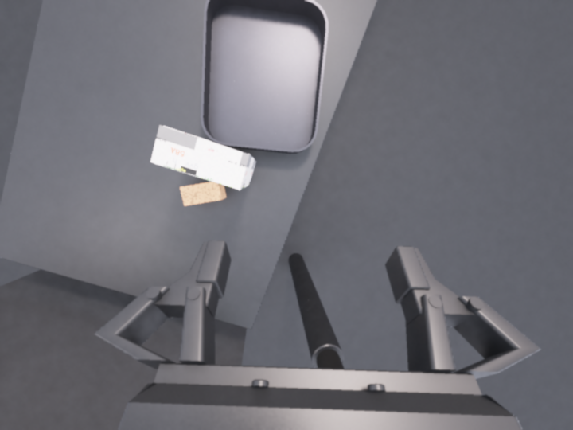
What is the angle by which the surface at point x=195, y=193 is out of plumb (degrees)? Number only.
90
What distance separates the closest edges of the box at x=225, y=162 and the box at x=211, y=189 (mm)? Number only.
8
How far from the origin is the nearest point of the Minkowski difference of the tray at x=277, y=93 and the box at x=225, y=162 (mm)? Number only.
9
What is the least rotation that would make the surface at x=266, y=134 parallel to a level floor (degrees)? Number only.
0
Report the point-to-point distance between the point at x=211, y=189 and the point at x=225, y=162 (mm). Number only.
160
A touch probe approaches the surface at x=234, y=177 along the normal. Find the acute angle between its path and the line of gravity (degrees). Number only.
0
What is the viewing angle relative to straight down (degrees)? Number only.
11
